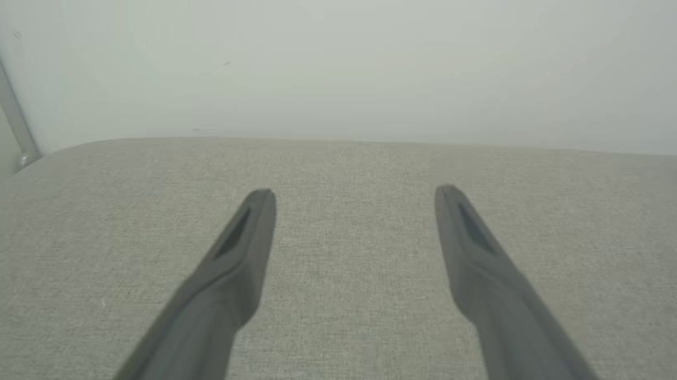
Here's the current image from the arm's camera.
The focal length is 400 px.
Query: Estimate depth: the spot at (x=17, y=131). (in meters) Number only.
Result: 0.694
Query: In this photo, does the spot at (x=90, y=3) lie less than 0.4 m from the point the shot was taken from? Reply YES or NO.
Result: NO
